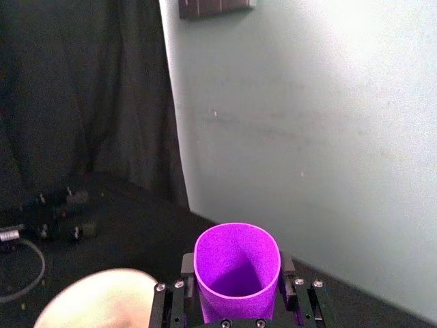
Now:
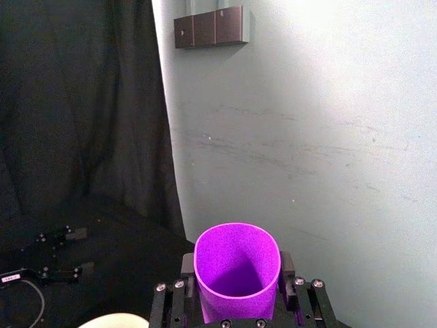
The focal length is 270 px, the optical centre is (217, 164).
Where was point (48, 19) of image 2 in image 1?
out of view
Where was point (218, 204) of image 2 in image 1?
[224, 182]
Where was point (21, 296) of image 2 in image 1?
[22, 261]
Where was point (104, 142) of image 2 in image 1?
[107, 118]
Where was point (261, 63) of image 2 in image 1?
[268, 30]
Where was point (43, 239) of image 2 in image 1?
[42, 199]
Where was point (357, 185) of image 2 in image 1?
[370, 153]
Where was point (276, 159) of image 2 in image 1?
[284, 131]
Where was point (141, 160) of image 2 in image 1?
[145, 138]
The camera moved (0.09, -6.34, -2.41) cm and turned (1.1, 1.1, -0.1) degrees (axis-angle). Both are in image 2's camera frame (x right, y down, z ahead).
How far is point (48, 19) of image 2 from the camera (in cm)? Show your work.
Same point in image 1: out of view, so can't triangulate
Estimated depth: about 72.4 cm
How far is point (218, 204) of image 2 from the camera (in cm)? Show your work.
Same point in image 1: (224, 182)
Lens distortion: small
Without the rotation = (224, 182) rotated by (-1.1, -1.1, 0.1) degrees = (219, 187)
Disparity in y = 187 - 204 = -17 px
Pixels from centre = 187 - 164 = 23 px
Depth = (focal length * move down - pixels from centre * move ahead) / disparity = (270 * (-6.34) - 23 * (-2.41)) / (-17) = (-1711.8 - (-55.43)) / (-17) = -1656.37 / (-17) = 97.4 cm
